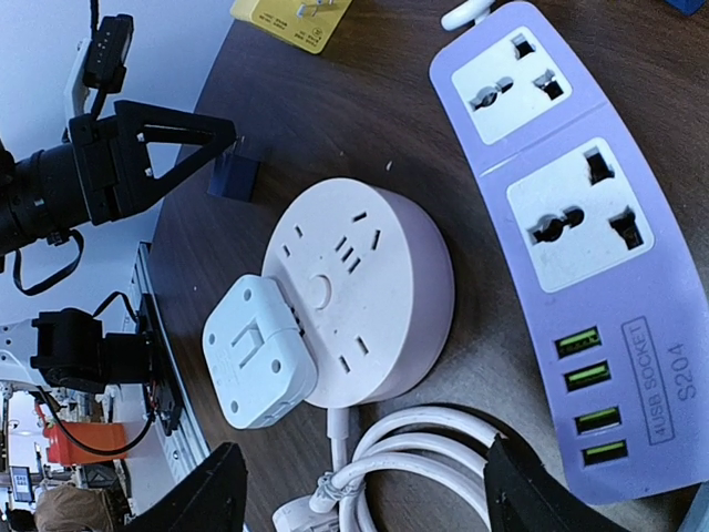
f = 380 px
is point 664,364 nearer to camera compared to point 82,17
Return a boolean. true
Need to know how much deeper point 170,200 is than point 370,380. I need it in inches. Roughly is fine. Just about 12 inches.
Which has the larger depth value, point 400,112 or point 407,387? Point 400,112 is the more distant one.
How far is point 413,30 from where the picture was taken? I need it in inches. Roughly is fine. It's about 7 inches away.
